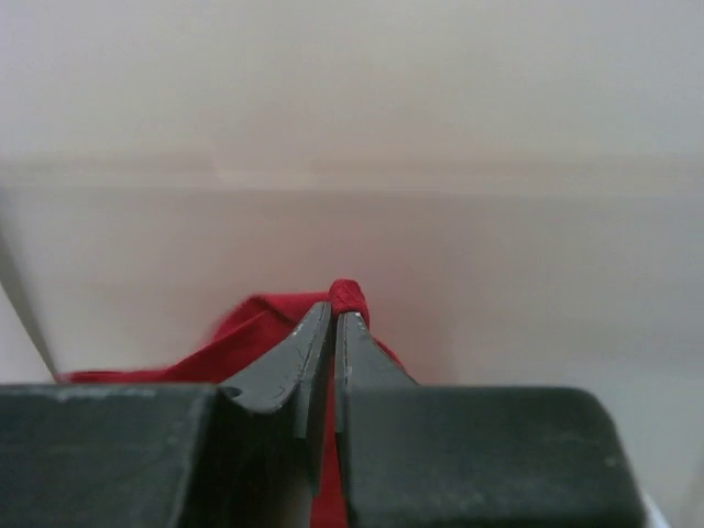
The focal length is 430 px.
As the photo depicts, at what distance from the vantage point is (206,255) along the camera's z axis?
2.138ft

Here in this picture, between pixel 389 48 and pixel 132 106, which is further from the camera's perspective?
pixel 132 106

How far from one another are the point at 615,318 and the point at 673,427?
0.675 ft

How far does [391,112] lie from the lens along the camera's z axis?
491 mm

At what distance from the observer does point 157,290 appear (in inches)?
27.99

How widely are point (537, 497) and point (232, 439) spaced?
0.03 metres

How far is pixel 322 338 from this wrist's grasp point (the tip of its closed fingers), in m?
0.03

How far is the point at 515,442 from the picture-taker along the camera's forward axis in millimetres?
33

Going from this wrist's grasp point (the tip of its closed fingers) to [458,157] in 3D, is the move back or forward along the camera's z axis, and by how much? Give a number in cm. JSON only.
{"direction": "forward", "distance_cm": 34.8}

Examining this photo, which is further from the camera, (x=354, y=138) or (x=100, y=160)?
(x=100, y=160)

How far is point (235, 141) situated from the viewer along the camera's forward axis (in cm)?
55.4

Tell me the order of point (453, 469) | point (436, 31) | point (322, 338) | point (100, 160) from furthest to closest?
point (100, 160) → point (436, 31) → point (322, 338) → point (453, 469)

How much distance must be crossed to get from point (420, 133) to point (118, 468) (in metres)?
0.50

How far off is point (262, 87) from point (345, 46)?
0.11 meters

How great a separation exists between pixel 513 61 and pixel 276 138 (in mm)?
283

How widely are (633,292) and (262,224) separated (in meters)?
0.49

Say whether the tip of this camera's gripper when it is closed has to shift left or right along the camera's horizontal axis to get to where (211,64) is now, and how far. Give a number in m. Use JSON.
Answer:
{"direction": "left", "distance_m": 0.163}

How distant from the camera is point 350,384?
0.08 metres

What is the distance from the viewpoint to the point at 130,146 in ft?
1.95

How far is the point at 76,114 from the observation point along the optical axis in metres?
0.59

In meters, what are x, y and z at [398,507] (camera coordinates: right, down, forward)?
(0.003, 0.017, 0.030)

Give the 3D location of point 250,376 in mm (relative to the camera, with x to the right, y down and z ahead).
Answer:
(-20, 21, 86)

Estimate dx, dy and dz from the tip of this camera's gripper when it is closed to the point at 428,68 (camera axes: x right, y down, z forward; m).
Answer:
(0.088, -0.234, 0.311)

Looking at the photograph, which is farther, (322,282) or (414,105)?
(322,282)

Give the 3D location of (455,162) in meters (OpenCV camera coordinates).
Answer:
(0.121, -0.126, 0.501)

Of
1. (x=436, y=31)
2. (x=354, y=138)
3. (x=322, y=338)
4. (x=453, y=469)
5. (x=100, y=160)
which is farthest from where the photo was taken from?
(x=100, y=160)

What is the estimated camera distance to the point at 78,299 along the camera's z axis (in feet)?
2.53
